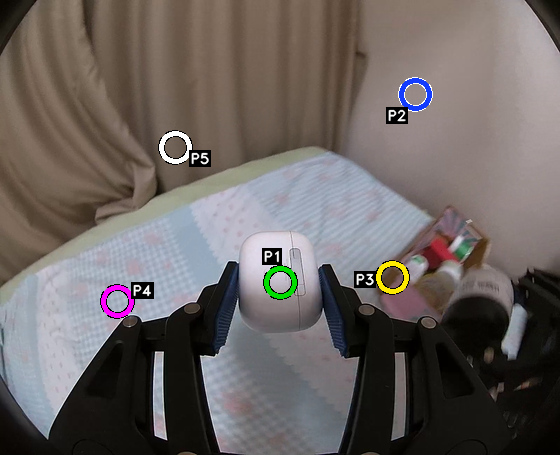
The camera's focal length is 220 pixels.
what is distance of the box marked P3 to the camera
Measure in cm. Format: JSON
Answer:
{"result_cm": 38.5}
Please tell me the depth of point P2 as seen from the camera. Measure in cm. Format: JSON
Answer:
{"result_cm": 58.3}
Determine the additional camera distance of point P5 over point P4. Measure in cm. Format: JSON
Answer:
{"result_cm": 20.6}
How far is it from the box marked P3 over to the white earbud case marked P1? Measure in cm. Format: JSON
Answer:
{"result_cm": 36.4}
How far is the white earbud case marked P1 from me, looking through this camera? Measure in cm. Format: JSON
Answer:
{"result_cm": 11.2}
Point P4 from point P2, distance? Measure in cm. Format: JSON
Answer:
{"result_cm": 114.1}
